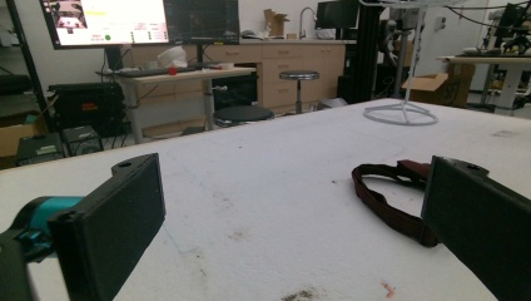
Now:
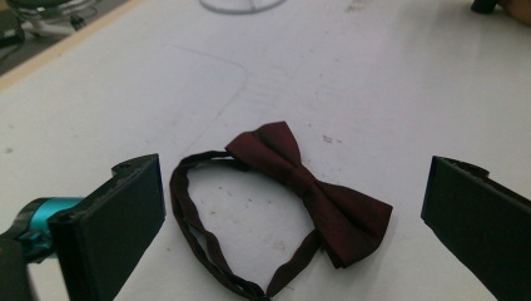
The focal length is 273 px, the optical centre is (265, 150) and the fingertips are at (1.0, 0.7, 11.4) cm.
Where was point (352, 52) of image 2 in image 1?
[500, 153]
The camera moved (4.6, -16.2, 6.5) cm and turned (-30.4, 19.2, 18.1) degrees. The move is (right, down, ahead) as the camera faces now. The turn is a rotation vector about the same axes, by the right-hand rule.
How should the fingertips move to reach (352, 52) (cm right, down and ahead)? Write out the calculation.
Same point in image 1: (500, 153)
Lens distortion: small
With the camera's turn undone = (500, 153) rotated by (30.4, -19.2, -18.1) degrees = (369, -53)
Parallax in y = -53 − 52 = -105 px
Pixels from centre = -53 − 150 = -203 px
Depth = (focal length × move down − pixels from centre × move ahead) / parallax = (273 × (-16.2) − (-203) × 6.5) / (-105) = (-4422.6 − (-1319.5)) / (-105) = -3103.1 / (-105) = 29.6 cm
Right of the camera = (x − centre x) × depth / focal length = (352 − 265) × 29.6 / 273 = 9.4 cm
Down from the camera = (y − centre y) × depth / focal length = (52 − 150) × 29.6 / 273 = -10.6 cm
From the fingertips = (right, down, depth) − fingertips = (9.4, -10.6, 29.6) − (1.0, 0.7, 11.4) = (8.4, -11.3, 18.2) cm
Would closing now pinch that exact spot? no
